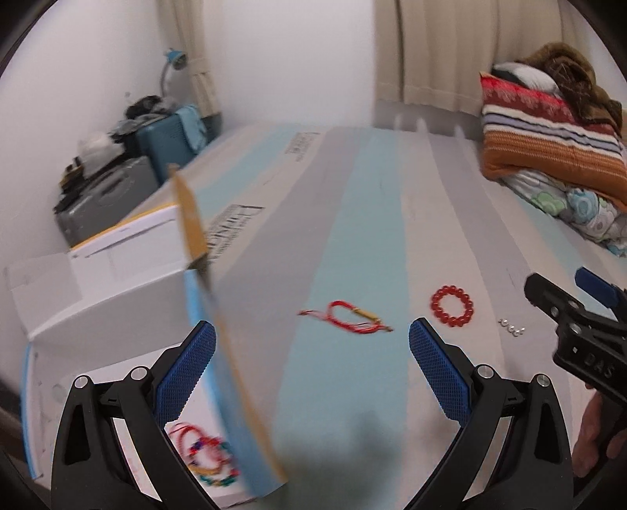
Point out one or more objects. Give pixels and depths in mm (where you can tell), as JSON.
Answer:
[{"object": "open white box", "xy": [118, 302], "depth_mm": 218}, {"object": "red cord bracelet", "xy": [349, 316]}, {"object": "striped bed cover", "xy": [353, 243], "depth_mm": 453}, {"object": "red bead bracelet", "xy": [453, 306]}, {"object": "curtain", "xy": [451, 51]}]

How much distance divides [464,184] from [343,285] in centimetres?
58.3

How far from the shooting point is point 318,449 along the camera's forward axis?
0.200 metres

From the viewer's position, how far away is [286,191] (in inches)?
25.25

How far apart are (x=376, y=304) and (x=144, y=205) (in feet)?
2.451

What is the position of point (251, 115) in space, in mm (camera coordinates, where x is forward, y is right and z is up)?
(1100, -318, 763)

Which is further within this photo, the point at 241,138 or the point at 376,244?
the point at 241,138

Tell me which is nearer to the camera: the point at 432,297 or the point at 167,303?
the point at 167,303

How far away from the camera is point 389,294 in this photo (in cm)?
35.3

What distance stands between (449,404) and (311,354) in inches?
9.46

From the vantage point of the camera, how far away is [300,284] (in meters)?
0.382

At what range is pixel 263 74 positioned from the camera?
3.074 feet

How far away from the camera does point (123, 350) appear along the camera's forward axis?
0.848ft

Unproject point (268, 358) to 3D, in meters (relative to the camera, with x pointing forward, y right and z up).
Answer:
(0.286, -0.055, -0.127)

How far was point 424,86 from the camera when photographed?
2.472 ft

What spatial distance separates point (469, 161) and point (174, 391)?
3.481 feet

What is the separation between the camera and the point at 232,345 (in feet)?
0.993

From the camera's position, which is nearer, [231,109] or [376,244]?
[376,244]
